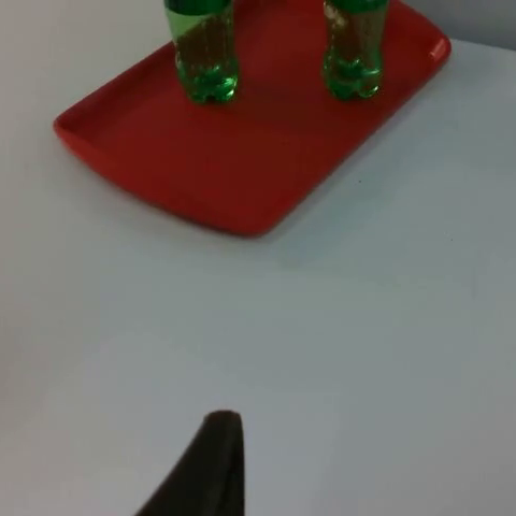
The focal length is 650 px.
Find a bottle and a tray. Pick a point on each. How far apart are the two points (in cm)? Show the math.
Bottle: pixel (201, 24), depth: about 58.9 cm
Tray: pixel (230, 167), depth: about 59.6 cm
Gap across the image: about 12.8 cm
Depth gap = 59.6 - 58.9 = 0.7 cm
Distance = sqrt(gap across the image^2 + depth gap^2) = sqrt(12.8^2 + 0.7^2) = 12.8 cm
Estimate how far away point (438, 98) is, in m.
0.651
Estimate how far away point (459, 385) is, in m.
0.440
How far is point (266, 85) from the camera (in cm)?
67.5
